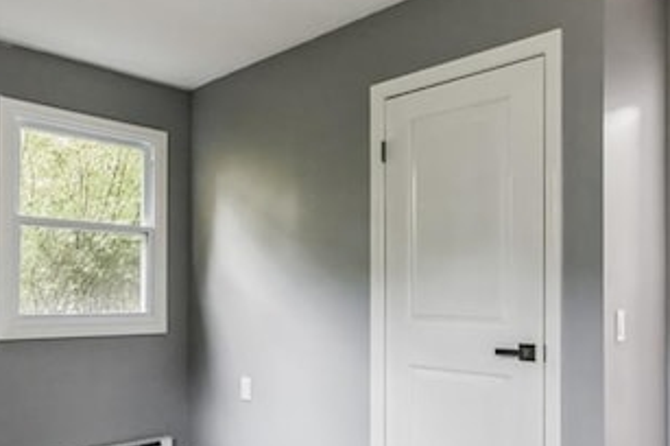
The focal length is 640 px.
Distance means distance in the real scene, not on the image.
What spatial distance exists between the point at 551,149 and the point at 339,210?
1115mm

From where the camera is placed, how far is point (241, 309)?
3699 mm

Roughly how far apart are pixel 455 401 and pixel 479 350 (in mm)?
249

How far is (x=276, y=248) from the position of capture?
351 cm

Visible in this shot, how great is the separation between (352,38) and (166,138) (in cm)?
147

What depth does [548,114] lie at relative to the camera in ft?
8.04

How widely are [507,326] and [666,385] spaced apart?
0.82m

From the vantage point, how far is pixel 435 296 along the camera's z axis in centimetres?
272

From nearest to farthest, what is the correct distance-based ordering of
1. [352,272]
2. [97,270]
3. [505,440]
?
[505,440]
[352,272]
[97,270]

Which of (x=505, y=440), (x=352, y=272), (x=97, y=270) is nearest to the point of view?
(x=505, y=440)

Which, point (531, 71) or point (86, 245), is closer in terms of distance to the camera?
point (531, 71)

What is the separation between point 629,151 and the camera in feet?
8.23

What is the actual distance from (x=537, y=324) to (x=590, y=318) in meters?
0.19

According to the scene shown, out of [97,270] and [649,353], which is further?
[97,270]

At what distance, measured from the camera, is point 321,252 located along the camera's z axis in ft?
10.7

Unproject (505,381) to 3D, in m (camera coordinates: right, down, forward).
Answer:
(0.66, 0.63, 2.47)

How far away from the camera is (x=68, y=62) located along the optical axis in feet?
12.0

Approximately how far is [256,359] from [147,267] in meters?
0.95

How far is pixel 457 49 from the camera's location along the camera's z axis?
277cm

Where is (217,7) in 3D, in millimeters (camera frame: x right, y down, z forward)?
(-551, -974, 3035)

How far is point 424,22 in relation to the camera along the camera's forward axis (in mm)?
2896

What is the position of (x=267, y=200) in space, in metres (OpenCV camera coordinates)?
(-0.39, -0.11, 3.59)

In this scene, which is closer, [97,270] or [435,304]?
[435,304]
